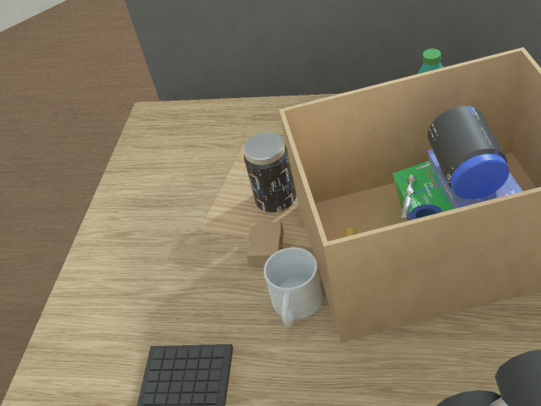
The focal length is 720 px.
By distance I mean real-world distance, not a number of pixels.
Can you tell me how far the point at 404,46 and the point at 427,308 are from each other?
0.705 m

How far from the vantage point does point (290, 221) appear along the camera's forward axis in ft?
4.155

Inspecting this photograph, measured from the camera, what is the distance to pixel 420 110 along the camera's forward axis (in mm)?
1181

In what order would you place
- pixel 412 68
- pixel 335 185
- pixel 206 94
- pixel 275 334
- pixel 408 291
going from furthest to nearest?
pixel 206 94
pixel 412 68
pixel 335 185
pixel 275 334
pixel 408 291

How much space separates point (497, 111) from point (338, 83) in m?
0.510

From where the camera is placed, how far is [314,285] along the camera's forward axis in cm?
108.7

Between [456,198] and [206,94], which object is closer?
[456,198]

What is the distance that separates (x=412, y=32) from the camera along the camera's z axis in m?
1.529

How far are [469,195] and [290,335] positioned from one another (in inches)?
13.37

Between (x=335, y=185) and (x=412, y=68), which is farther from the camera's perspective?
(x=412, y=68)

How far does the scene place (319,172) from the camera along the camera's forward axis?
4.047ft

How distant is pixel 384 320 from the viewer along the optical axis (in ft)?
3.467

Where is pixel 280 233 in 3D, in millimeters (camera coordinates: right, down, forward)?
(16, 51, 1215)

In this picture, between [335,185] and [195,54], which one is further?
[195,54]

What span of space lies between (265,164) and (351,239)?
0.324m

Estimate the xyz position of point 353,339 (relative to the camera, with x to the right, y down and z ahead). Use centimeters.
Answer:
(12.5, 20.4, 107.7)

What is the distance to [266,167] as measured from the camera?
3.953ft

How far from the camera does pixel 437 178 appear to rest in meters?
1.159

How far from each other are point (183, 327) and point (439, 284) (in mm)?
407

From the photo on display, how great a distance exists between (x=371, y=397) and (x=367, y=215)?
34.5cm

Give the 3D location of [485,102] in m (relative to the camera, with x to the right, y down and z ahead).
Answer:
(0.357, -0.166, 1.196)

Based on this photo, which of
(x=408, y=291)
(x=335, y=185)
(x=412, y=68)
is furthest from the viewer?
(x=412, y=68)

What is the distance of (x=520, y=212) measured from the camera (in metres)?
0.947
